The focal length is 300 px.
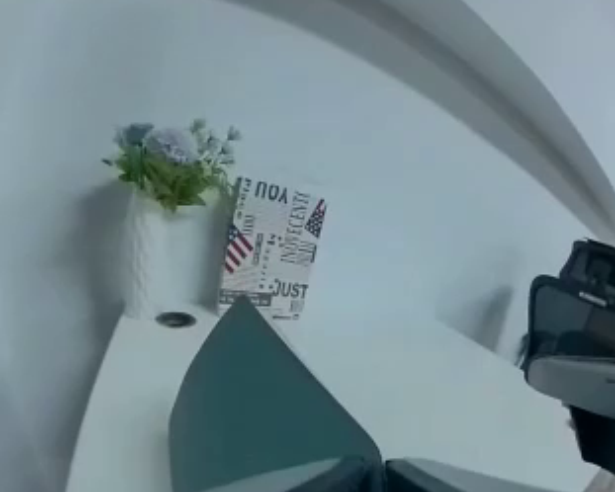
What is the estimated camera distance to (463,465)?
24.6 centimetres

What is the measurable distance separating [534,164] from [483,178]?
30.7 cm

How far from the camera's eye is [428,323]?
2.627 feet

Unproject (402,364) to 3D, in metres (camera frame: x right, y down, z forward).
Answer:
(0.171, 0.215, 0.497)

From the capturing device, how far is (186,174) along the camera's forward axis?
432 mm

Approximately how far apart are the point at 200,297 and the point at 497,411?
584mm

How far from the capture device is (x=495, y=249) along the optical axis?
89.6cm

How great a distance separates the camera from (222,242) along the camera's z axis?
1.927 feet

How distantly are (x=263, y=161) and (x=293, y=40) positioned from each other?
249 mm

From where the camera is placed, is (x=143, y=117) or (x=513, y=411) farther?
(x=143, y=117)

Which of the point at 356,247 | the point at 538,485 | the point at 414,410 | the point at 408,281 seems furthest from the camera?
the point at 408,281

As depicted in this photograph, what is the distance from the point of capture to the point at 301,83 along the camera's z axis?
59.2cm

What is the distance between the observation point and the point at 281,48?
565 mm

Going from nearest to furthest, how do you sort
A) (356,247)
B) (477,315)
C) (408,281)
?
1. (356,247)
2. (408,281)
3. (477,315)

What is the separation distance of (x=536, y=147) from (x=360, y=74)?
73.1cm

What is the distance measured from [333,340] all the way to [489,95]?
0.82m

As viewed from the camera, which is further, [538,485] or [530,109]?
[530,109]

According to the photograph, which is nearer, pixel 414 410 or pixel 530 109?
pixel 414 410

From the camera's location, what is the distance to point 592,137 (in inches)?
29.88

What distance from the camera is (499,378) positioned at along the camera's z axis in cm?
49.1

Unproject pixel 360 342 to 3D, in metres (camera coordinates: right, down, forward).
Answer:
(0.103, 0.191, 0.563)

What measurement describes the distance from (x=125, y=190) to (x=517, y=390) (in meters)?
0.83

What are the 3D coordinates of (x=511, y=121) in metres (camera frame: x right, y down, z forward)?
(0.617, -0.431, 0.812)
